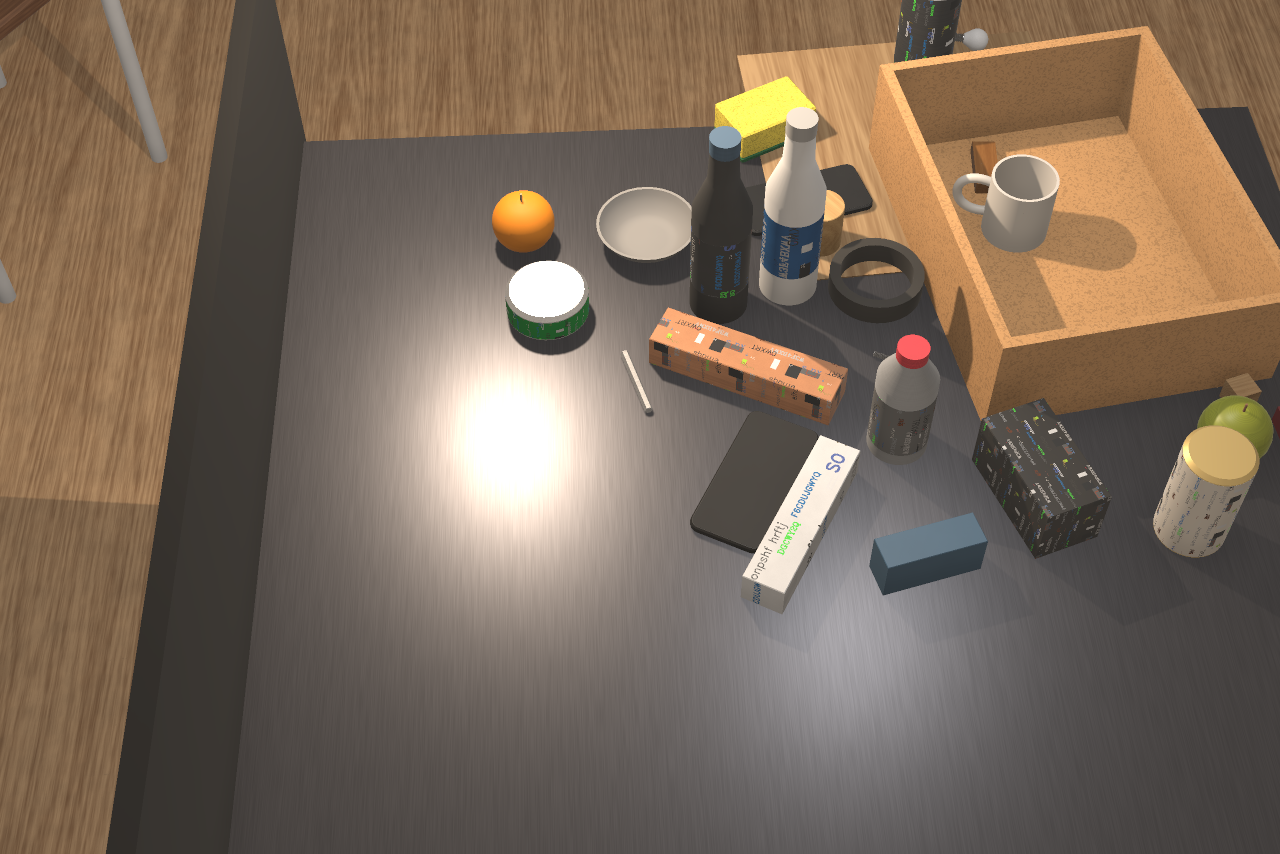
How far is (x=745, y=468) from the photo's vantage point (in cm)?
164.3

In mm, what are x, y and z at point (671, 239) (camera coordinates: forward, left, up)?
(1831, -34, 200)

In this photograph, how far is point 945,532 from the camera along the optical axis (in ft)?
5.09

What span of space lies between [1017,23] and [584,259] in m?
1.69

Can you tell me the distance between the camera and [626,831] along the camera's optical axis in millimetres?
1429

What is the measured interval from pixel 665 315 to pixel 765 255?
12.0cm

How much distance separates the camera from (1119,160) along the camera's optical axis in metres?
1.90

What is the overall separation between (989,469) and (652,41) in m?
1.77

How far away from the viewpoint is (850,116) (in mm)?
1948

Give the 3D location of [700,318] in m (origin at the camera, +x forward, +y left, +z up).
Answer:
(1.719, -0.060, 0.108)

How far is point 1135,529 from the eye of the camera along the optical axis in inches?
63.26

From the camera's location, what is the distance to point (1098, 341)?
1.60 metres

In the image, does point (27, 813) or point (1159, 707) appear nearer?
point (1159, 707)

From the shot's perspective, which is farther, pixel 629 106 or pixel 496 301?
pixel 629 106

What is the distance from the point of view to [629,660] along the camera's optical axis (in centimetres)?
152.7

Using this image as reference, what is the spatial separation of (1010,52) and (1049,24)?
1.47 meters

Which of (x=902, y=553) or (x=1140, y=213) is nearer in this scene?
(x=902, y=553)
